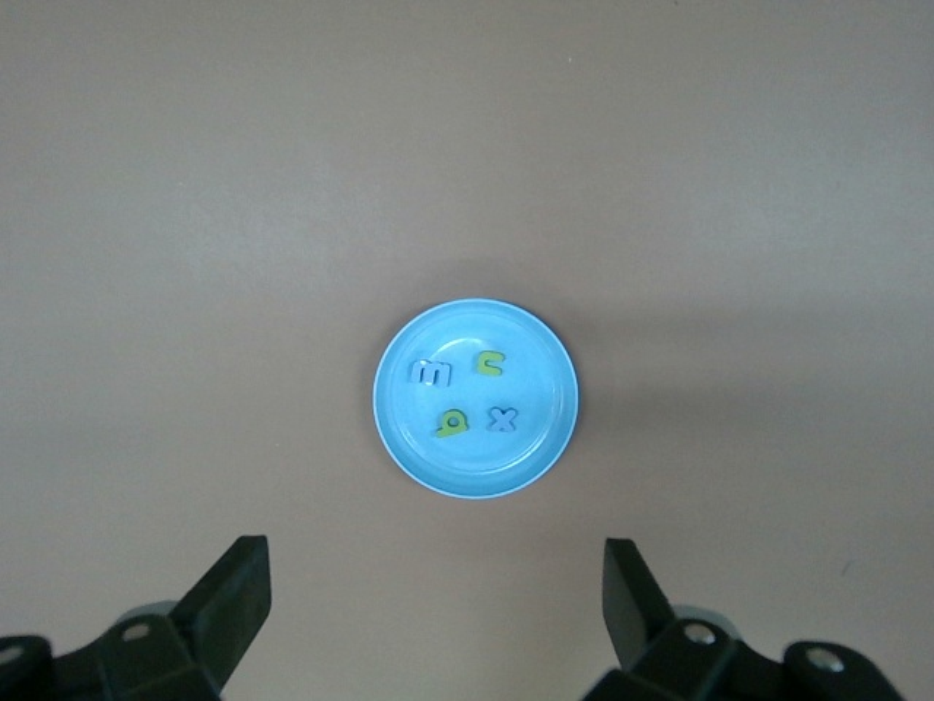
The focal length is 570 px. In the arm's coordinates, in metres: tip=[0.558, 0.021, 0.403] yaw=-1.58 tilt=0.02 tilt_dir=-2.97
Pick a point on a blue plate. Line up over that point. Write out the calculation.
Blue plate: pixel (475, 387)
Spot straight below the gripper: (460, 374)
Offset right in the image ~ 0.014 m
Offset up in the image ~ -0.014 m
Image right, in the arm's axes = (cos(yaw), sin(yaw)) = (cos(-1.58), sin(-1.58)) = (-0.009, -1.000)
Image up, in the arm's axes = (-sin(yaw), cos(yaw)) = (1.000, -0.009)
Move = offset right * image right + offset up * image up = 0.014 * (-0.009, -1.000) + (-0.014) * (1.000, -0.009) = (-0.014, -0.014) m
Goal = tip + move = (0.558, 0.021) + (-0.014, -0.014) = (0.544, 0.007) m
Distance to move = sqrt((-0.014)**2 + (-0.014)**2) = 0.01980 m
Already lined up (within 0.02 m)? 0.01980 < 0.02, so yes
